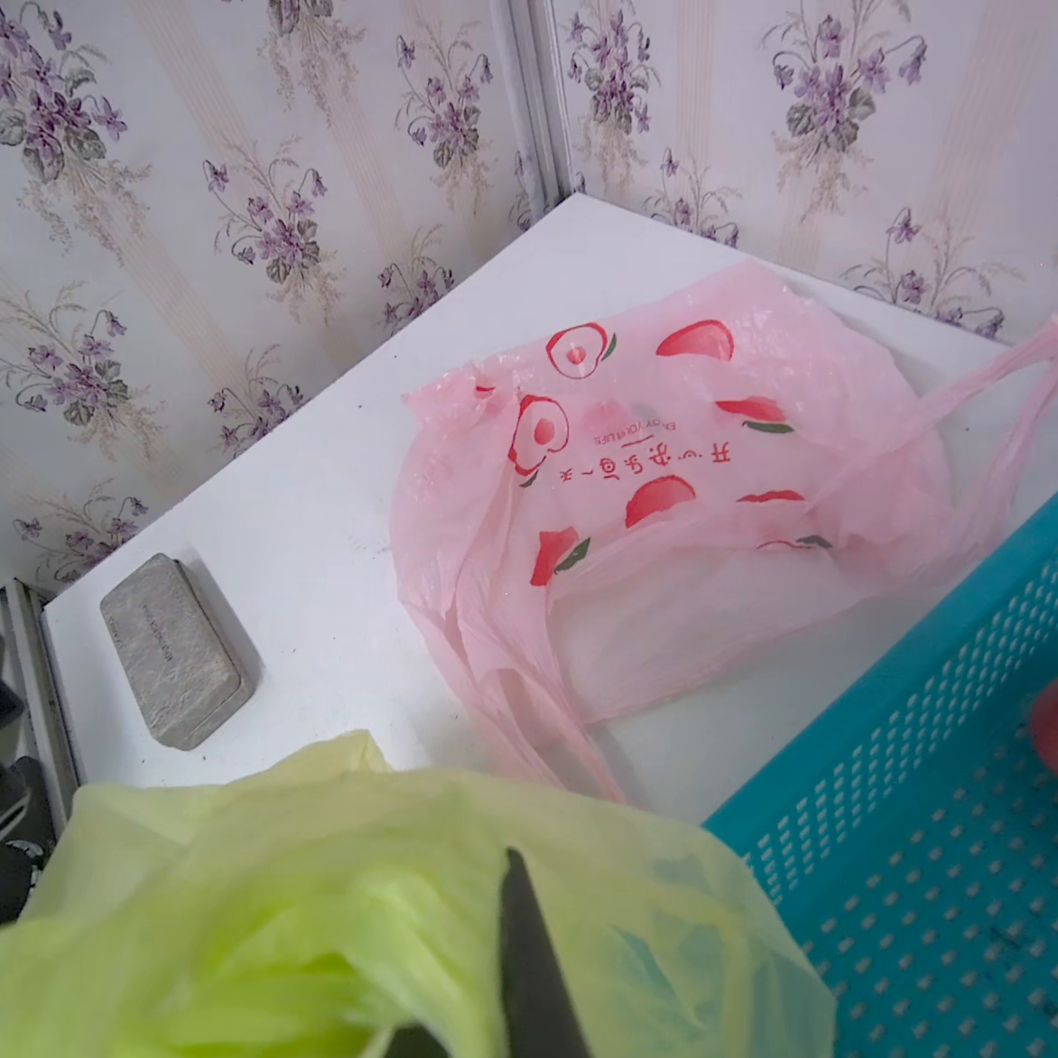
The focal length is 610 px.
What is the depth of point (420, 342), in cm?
63.4
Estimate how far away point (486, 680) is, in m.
0.403
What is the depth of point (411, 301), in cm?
73.0
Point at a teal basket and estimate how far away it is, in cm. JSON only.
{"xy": [1016, 934], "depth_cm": 27.1}
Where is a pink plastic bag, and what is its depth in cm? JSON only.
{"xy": [672, 479], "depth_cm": 45.1}
